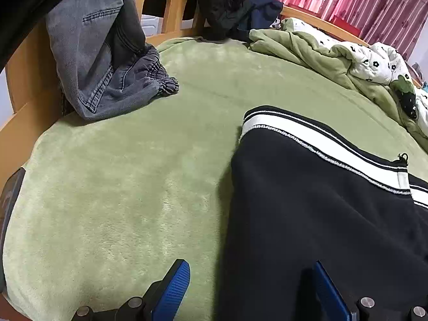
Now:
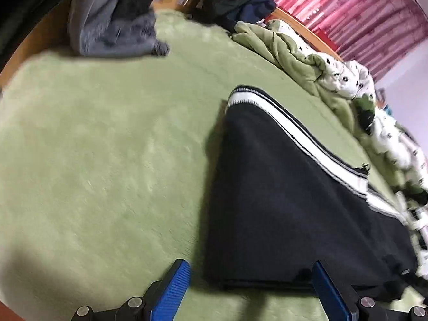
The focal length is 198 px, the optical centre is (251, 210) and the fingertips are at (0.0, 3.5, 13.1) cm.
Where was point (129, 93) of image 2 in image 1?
[140, 149]
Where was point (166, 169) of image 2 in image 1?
[181, 226]
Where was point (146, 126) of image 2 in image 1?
[159, 182]
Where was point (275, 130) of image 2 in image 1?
[294, 148]
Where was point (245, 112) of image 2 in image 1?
[257, 139]
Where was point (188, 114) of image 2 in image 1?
[202, 155]
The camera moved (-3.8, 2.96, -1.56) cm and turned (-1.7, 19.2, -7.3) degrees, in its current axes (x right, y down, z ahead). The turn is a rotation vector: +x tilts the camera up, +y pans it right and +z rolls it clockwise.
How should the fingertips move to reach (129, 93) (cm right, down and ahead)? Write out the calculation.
In image 1: (140, 149)
Lens distortion: too large to triangulate
Estimated depth ≈ 14.4 cm
Right of the camera ≈ -12.2 cm
Down from the camera ≈ -11.7 cm
Offset = (right, down, depth) - fingertips = (-12.2, -11.7, 14.4) - (0.0, 3.5, 13.1) = (-12.2, -15.2, 1.3) cm
Between the fingers? no
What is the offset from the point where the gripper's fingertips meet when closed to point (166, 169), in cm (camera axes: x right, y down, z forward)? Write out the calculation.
In image 1: (181, 226)
Lens distortion: small
Without the rotation = (181, 226) rotated by (1.7, -19.2, 7.3) degrees = (91, 207)
Shift in x = 91 - 166 = -75 px
Pixels from centre = 91 - 251 = -160 px
Depth = (focal length · move right - pixels from centre · move ahead) / shift = (198 · (-3.8) - (-160) · (-1.56)) / (-75) = (-752.4 - 249.6) / (-75) = -1002 / (-75) = 13.4 cm
Right of the camera ≈ -6.2 cm
Down from the camera ≈ -3.0 cm
Offset = (right, down, depth) - fingertips = (-6.2, -3.0, 13.4) - (0.0, 3.5, 13.1) = (-6.2, -6.5, 0.3) cm
Between the fingers? no
